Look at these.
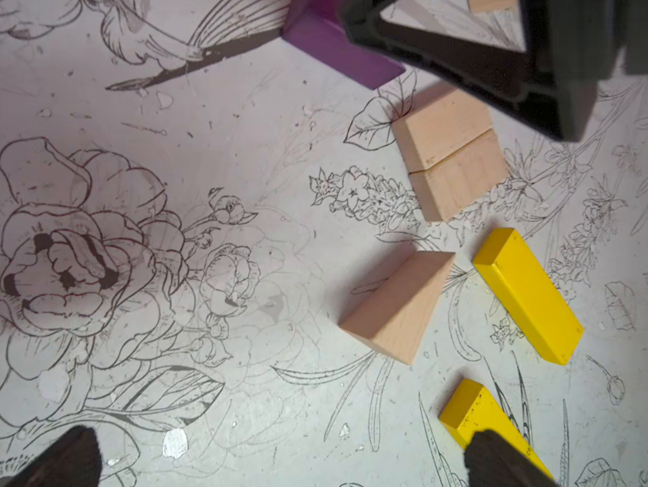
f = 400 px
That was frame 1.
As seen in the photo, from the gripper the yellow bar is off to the right.
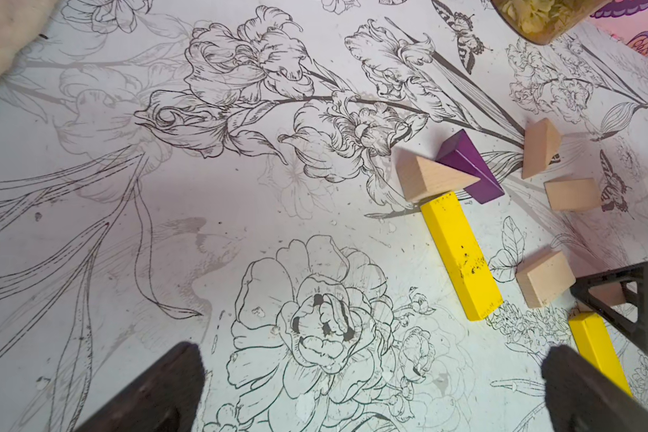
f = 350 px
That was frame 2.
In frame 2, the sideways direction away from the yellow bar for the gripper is left.
